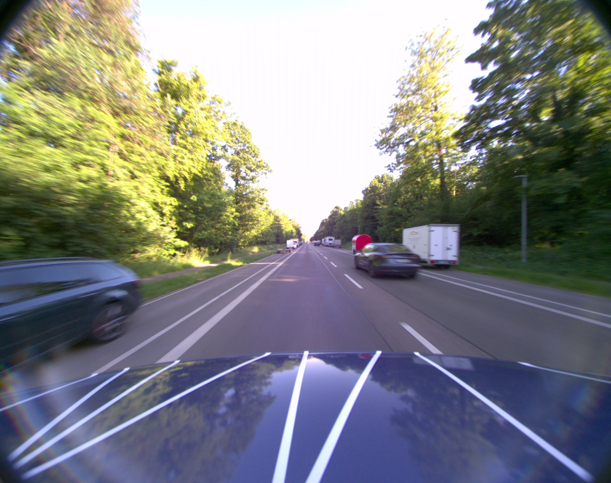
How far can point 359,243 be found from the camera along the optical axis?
26.4 meters

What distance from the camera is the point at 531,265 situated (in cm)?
1232

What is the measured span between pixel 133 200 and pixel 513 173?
85.9 feet

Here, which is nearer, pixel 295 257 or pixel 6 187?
pixel 6 187

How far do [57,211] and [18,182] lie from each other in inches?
79.0

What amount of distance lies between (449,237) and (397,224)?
27.2 meters

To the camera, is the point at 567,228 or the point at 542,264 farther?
the point at 567,228

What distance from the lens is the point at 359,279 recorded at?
9.15 metres

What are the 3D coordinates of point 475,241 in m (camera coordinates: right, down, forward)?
(15.33, -0.25, 19.45)

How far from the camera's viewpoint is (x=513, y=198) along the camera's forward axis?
49.7 ft

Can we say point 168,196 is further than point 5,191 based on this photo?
Yes

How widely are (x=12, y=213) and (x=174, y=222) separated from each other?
37.5 feet

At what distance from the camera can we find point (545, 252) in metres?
12.6

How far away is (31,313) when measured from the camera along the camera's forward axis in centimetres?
268

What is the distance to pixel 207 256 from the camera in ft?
63.8

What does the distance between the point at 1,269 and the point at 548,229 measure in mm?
26070

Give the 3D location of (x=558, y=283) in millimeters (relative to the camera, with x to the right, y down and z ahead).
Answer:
(8991, 1425, 7677)

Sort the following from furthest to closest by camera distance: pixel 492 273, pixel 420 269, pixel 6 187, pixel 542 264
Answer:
pixel 542 264 > pixel 492 273 > pixel 6 187 > pixel 420 269

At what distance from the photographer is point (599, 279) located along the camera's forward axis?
892 cm

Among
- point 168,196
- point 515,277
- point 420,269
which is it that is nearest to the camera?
point 420,269

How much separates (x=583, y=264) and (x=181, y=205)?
84.8 feet

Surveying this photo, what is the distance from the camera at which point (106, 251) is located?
11.2 metres

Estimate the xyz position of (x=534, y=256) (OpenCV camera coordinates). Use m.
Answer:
(13.86, 0.74, 13.05)
